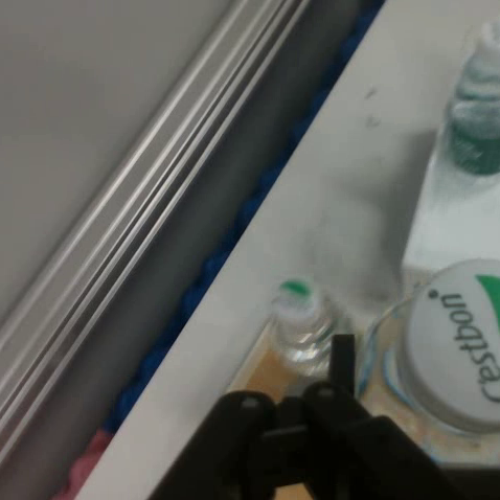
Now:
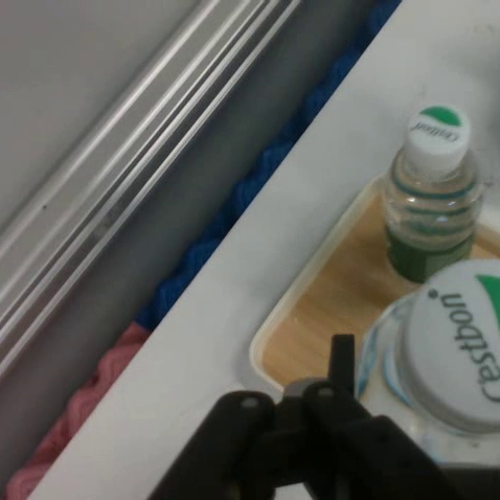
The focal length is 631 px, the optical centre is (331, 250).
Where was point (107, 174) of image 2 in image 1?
[61, 312]
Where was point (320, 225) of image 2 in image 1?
[243, 343]
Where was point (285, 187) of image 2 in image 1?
[212, 312]
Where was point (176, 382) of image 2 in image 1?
[125, 495]
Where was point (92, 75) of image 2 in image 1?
[43, 230]
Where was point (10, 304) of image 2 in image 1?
out of view
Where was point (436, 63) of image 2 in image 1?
[335, 192]
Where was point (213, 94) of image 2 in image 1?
[151, 230]
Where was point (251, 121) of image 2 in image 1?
[191, 242]
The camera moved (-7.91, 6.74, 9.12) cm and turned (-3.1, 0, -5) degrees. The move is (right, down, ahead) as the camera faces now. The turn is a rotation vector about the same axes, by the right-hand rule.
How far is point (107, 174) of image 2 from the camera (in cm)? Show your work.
In image 1: (61, 312)
Lens distortion: small
With the camera's turn undone = (61, 312) rotated by (3.1, 0, 5) degrees = (59, 254)
Disparity in y = 254 - 174 = 80 px
Pixels from centre = 254 - 250 = 4 px
Depth = (focal length * move down - pixels from centre * move ahead) / disparity = (631 * 6.74 - 4 * 9.12) / 80 = (4252.94 - 36.48) / 80 = 4216.46 / 80 = 52.7 cm
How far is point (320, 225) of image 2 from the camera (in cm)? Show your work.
In image 1: (243, 343)
Lens distortion: small
With the camera's turn undone = (243, 343) rotated by (3.1, 0, 5) degrees = (237, 300)
Disparity in x = 237 - 320 = -83 px
Pixels from centre = 237 - 331 = -94 px
Depth = (focal length * move right - pixels from centre * move ahead) / disparity = (631 * (-7.91) - (-94) * 9.12) / (-83) = (-4991.21 - (-857.28)) / (-83) = -4133.93 / (-83) = 49.8 cm
